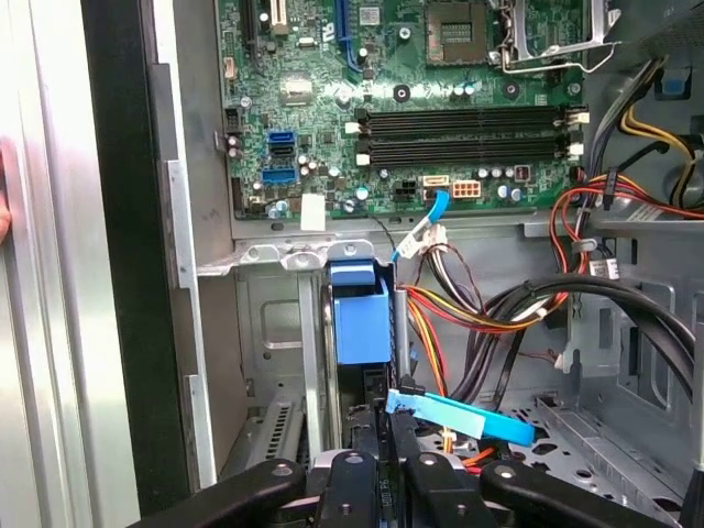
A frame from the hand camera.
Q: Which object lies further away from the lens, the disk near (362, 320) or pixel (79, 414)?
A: Pixel (79, 414).
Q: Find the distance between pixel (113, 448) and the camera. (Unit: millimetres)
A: 336 mm.
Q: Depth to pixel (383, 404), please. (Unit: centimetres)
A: 17.7 cm.
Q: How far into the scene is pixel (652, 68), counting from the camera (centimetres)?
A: 28.4 cm.
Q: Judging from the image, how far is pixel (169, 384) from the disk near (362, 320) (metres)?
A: 0.073 m.
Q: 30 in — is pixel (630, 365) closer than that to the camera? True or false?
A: True.
